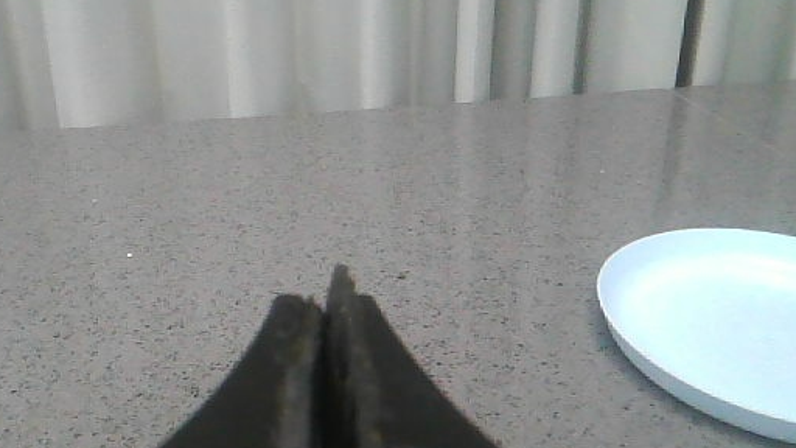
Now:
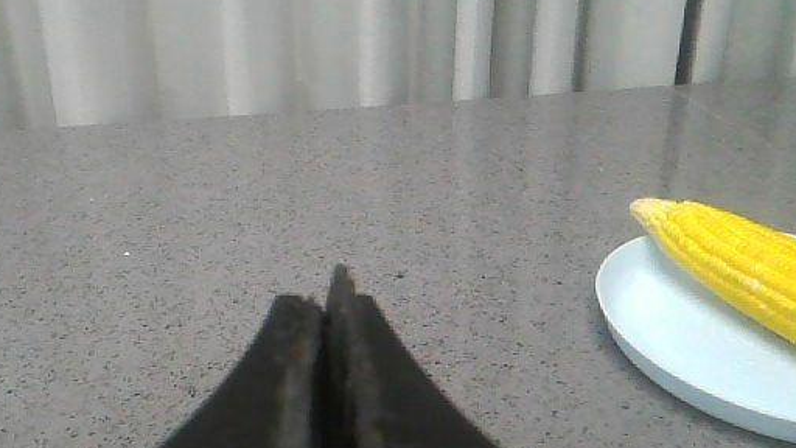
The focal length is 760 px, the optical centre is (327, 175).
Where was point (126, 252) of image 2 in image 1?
[128, 254]
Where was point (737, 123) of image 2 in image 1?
[738, 125]
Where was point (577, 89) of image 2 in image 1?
[578, 91]
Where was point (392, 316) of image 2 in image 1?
[393, 317]
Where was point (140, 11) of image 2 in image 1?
[142, 13]
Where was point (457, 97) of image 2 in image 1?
[459, 99]
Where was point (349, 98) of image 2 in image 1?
[350, 100]
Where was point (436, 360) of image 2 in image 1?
[437, 360]
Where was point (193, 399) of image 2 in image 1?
[196, 399]
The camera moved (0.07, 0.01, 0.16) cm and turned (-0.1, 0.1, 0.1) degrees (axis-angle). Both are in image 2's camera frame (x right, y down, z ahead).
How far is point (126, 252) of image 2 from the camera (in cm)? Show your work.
Match in image 1: (128, 254)
Lens distortion: small
With the camera's turn undone = (128, 254) rotated by (0.1, -0.1, -0.1) degrees = (127, 253)
Disparity in x = 127 - 126 = 1 px, too small to triangulate
Depth ≈ 53.0 cm
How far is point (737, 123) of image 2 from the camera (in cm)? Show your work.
Match in image 1: (738, 125)
Lens distortion: small
With the camera's turn undone = (738, 125) rotated by (0.1, -0.1, -0.1) degrees = (736, 123)
Disparity in x = 736 - 737 = -1 px, too small to triangulate
Depth ≈ 71.5 cm
